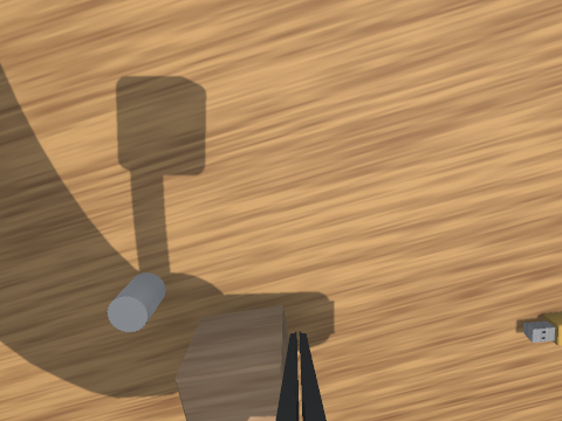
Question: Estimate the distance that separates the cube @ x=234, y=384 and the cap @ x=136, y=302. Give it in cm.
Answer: Roughly 5.9 cm.

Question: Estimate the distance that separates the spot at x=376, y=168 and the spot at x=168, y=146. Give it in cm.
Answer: Roughly 10.5 cm.

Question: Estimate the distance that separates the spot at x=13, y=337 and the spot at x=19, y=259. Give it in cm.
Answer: Roughly 4.8 cm.

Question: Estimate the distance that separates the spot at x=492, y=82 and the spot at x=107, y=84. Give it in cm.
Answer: Roughly 18.5 cm.

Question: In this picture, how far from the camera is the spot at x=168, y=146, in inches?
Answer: Roughly 6.5 in.

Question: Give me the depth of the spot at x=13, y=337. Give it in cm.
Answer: Roughly 19.7 cm.

